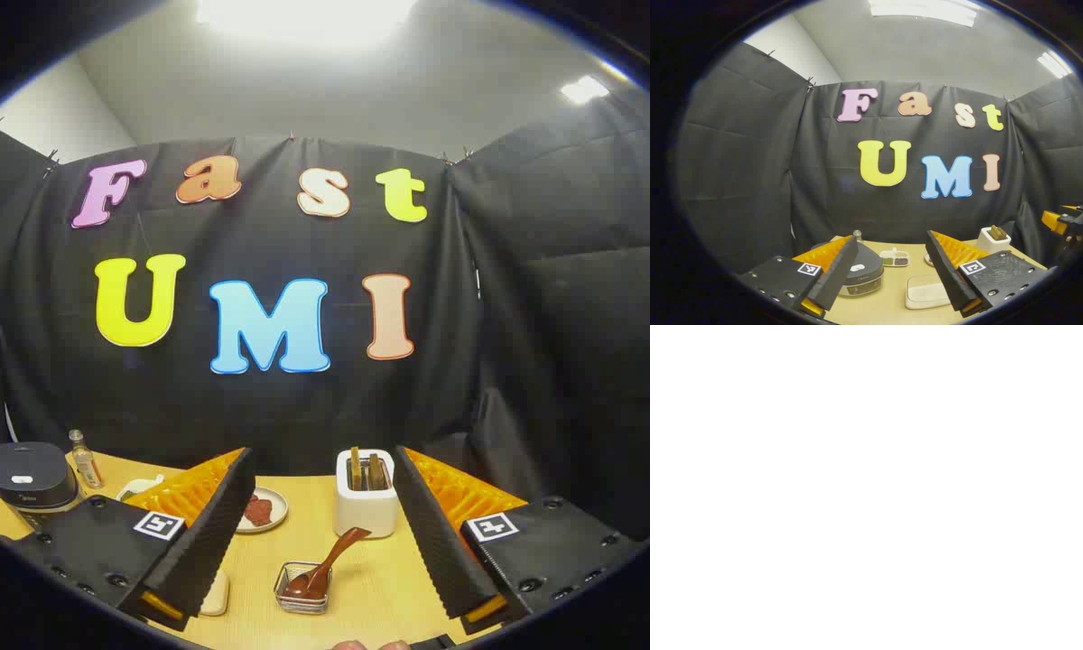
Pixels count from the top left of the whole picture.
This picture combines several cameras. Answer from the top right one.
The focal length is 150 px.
So how far is the holder at pixel (990,242) from point (978,220)? (in mm) -> 482 mm
Of point (978,220) and point (885,67), which one is farther from the camera? -> point (885,67)
What is the depth value of point (930,72)? (in mm) -> 2337 mm
